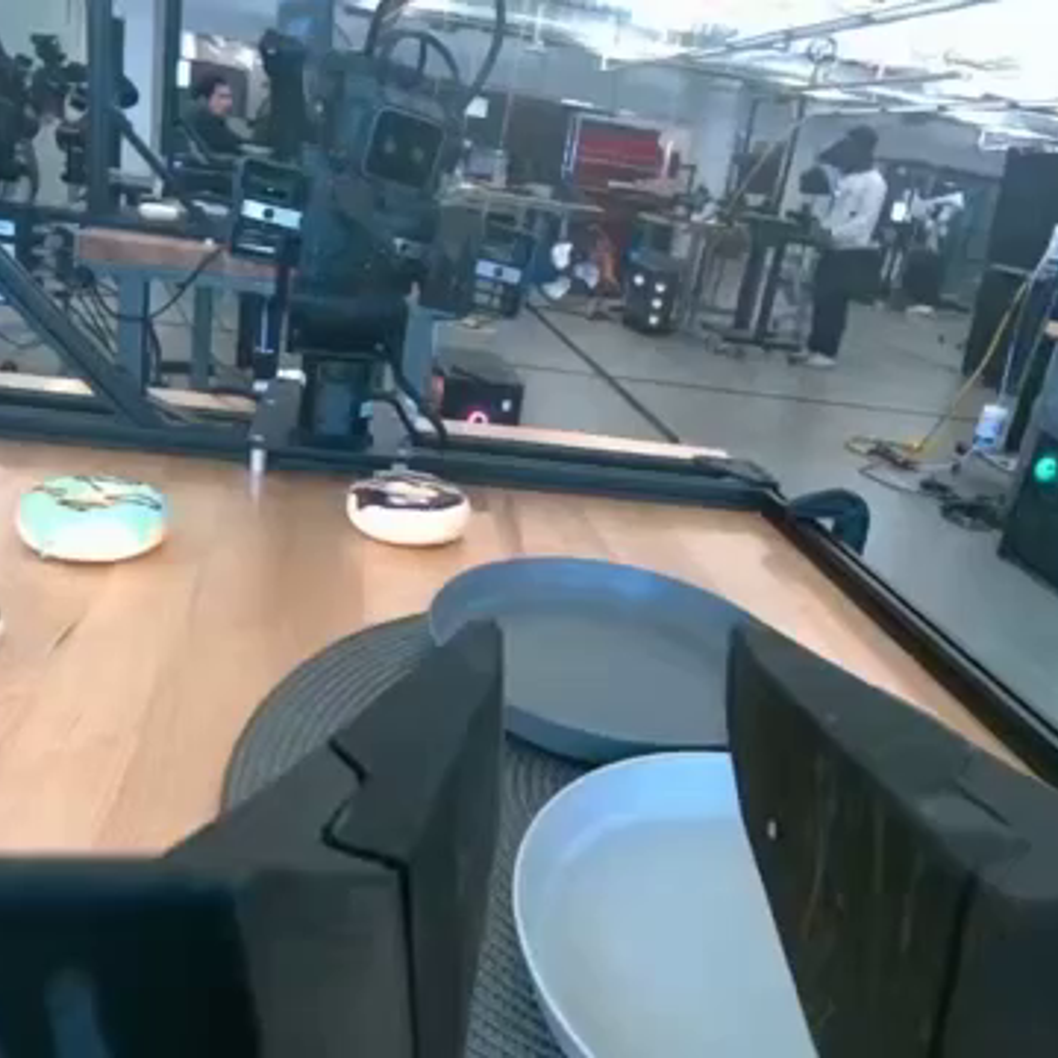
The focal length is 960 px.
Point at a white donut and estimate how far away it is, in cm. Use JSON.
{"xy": [407, 509], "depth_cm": 63.9}
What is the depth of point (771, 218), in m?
4.263
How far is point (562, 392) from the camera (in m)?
3.322
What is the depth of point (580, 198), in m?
4.206
